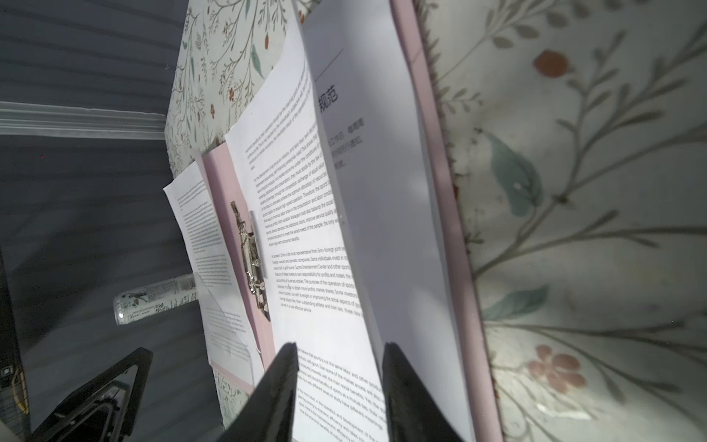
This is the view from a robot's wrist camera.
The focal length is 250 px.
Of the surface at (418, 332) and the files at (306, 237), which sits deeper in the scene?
The files at (306, 237).
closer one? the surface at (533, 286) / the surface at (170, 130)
The surface at (533, 286).
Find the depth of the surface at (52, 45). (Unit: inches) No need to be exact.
Around 16 inches.
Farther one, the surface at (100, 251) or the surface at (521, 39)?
The surface at (100, 251).
